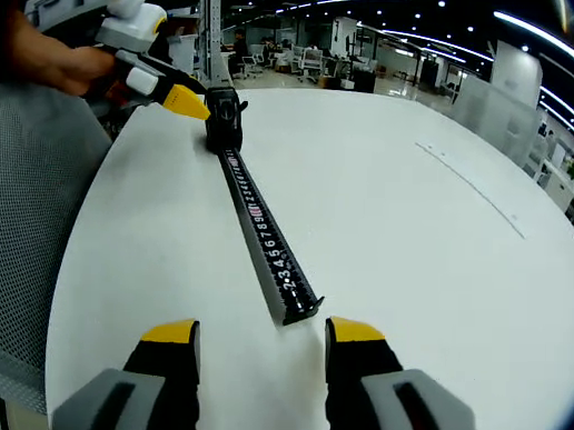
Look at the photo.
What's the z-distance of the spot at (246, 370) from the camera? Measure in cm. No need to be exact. It's about 12 centimetres away.
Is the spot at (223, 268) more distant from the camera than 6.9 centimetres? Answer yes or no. yes
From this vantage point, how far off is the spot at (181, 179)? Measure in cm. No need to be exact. Approximately 25 centimetres.
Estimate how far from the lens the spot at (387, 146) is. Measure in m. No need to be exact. That's 0.39 metres.
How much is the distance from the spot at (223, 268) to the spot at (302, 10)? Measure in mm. Roughly 6942 millimetres in a straight line.
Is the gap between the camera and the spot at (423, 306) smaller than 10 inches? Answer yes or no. yes
